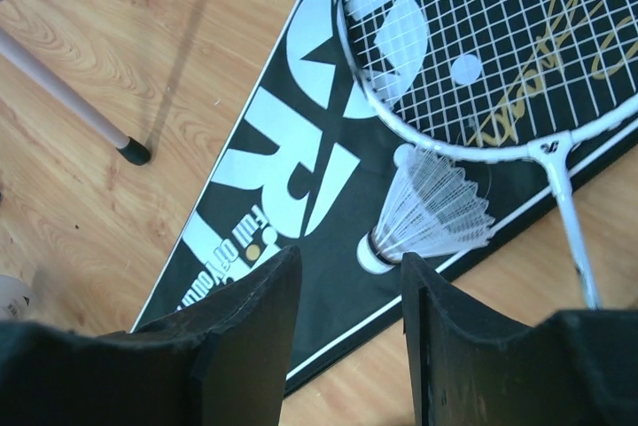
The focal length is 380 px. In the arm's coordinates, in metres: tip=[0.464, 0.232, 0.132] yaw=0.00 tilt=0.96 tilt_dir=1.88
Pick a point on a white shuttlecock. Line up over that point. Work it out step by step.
White shuttlecock: pixel (435, 222)
Going straight down, the gripper lands at: (424, 240)
Gap right in the picture ~ 0.021 m
Gap up in the picture ~ 0.013 m
Picture right, in the arm's axes = (cos(yaw), sin(yaw)) = (cos(0.00), sin(0.00)) = (1.000, 0.000)
Picture up, in the arm's axes = (-sin(yaw), cos(yaw)) = (0.000, 1.000)
Move = gap right * picture right + gap up * picture up = 0.021 * (1.000, 0.000) + 0.013 * (0.000, 1.000) = (0.021, 0.013) m
New position = tip + move = (0.464, 0.232) + (0.021, 0.013) = (0.485, 0.245) m
Length of the move = sqrt(0.021**2 + 0.013**2) = 0.025 m
Lined up to begin with (within 0.02 m)? 0.025 >= 0.02, so no
